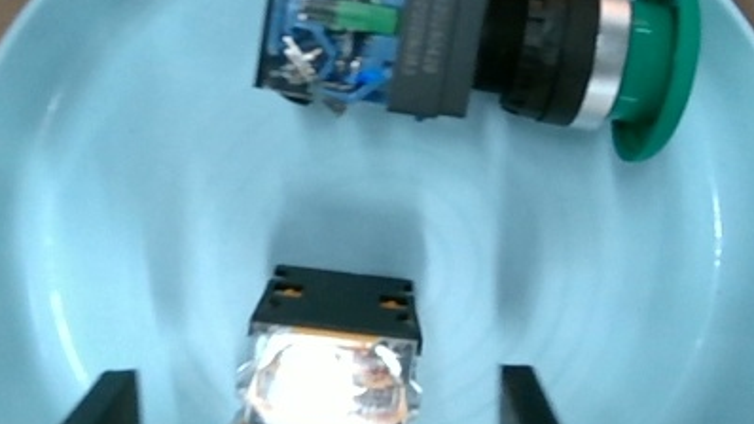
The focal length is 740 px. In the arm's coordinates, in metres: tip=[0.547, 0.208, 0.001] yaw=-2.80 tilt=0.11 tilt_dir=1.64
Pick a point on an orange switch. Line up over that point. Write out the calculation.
Orange switch: pixel (328, 318)
Where the gripper would land: (321, 393)
Offset right in the image ≈ 0.003 m
Offset up in the image ≈ 0.024 m
Image right, in the arm's axes = (cos(yaw), sin(yaw)) = (cos(-2.80), sin(-2.80)) = (-0.942, -0.335)
Image up, in the arm's axes = (-sin(yaw), cos(yaw)) = (0.335, -0.942)
Move = offset right × image right + offset up × image up = 0.003 × (-0.942, -0.335) + 0.024 × (0.335, -0.942) = (0.005, -0.024) m
New position = tip + move = (0.547, 0.208) + (0.005, -0.024) = (0.552, 0.184) m
Length of the move = √(0.005² + (-0.024)²) = 0.025 m
Lined up before moving (within 0.02 m)? 0.025 ≥ 0.02, so no
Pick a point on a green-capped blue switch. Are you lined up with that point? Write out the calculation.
Green-capped blue switch: pixel (457, 31)
Where the gripper would land: (321, 393)
Offset right in the image ≈ 0.028 m
Offset up in the image ≈ 0.081 m
Image right, in the arm's axes = (cos(yaw), sin(yaw)) = (cos(-2.80), sin(-2.80)) = (-0.942, -0.335)
Image up, in the arm's axes = (-sin(yaw), cos(yaw)) = (0.335, -0.942)
Move = offset right × image right + offset up × image up = 0.028 × (-0.942, -0.335) + 0.081 × (0.335, -0.942) = (0.001, -0.086) m
New position = tip + move = (0.547, 0.208) + (0.001, -0.086) = (0.548, 0.122) m
Length of the move = √(0.001² + (-0.086)²) = 0.086 m
Lined up (within 0.02 m)? 0.086 ≥ 0.02, so no
